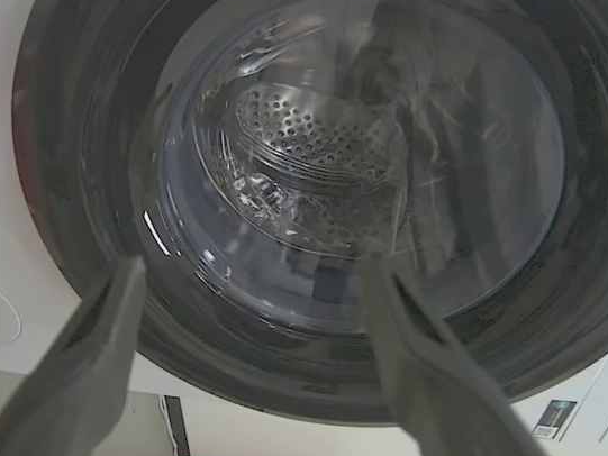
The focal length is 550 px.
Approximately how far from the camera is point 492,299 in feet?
1.49

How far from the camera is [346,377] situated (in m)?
0.52

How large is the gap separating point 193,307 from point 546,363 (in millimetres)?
293

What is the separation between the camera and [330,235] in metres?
0.49

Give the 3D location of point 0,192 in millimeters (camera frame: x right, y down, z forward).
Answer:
(-254, -30, 441)

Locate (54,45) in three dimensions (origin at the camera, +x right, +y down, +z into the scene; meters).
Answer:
(-0.164, -0.121, 0.350)

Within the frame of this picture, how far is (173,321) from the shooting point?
0.48 meters

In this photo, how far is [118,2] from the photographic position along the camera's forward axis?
0.33m

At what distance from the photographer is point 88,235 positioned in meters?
0.42

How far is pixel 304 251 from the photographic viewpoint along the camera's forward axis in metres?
0.50

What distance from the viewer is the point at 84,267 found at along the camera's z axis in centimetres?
43.6

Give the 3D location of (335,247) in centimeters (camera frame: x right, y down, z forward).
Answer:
(2.8, 1.7, 49.8)

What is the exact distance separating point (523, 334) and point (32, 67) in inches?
16.21

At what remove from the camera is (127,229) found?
433 mm
